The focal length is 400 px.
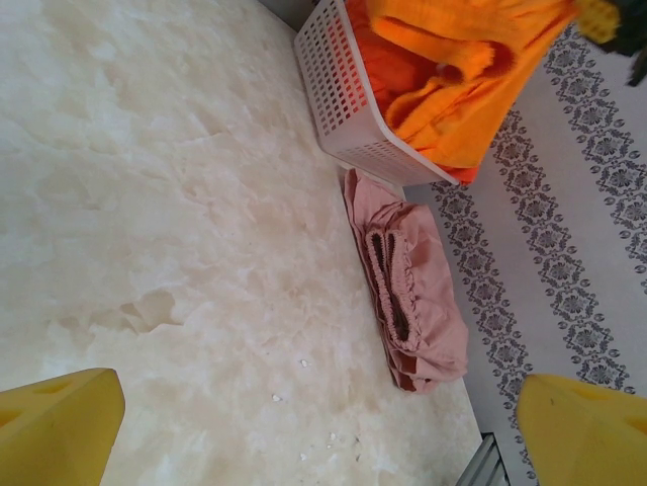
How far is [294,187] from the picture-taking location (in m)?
0.462

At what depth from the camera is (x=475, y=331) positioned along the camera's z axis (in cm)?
76.5

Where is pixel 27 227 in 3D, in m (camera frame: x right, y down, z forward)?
(-0.161, -0.011, 0.219)

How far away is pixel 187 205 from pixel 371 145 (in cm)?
28.1

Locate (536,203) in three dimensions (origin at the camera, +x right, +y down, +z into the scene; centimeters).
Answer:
(40.1, -7.9, 72.1)

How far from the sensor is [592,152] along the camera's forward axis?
2.221 feet

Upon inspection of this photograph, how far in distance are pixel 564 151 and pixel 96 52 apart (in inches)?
28.73

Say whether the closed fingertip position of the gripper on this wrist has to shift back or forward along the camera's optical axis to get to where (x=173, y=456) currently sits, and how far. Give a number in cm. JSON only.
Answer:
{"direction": "forward", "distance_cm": 14.8}

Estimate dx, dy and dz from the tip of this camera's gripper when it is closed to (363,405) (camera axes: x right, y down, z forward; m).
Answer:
(0.049, 0.137, 0.333)

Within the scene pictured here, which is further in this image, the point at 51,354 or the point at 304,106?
the point at 304,106

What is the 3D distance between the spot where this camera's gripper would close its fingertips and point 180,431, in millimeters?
198

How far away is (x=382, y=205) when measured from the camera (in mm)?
613

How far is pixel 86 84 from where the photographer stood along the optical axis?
11.06 inches

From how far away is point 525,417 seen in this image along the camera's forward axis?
0.092m

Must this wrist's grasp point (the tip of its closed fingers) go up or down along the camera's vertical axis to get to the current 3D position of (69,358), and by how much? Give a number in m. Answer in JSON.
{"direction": "down", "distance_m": 0.027}

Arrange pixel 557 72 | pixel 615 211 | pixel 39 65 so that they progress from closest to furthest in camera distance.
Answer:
pixel 39 65
pixel 615 211
pixel 557 72

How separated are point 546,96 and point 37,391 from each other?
85.9cm

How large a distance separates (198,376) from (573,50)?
0.819 meters

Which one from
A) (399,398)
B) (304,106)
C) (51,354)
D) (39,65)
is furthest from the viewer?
(304,106)

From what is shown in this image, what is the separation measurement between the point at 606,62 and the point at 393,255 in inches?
21.09

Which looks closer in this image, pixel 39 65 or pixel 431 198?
pixel 39 65

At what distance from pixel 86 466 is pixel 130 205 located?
8.87 inches

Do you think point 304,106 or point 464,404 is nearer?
point 304,106

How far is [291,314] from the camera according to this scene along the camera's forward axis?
380mm

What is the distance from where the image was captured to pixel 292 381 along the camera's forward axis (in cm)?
35.0

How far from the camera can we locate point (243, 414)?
0.295 meters

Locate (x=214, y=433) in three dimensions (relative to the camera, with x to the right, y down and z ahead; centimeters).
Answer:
(-7.0, 12.8, 27.0)
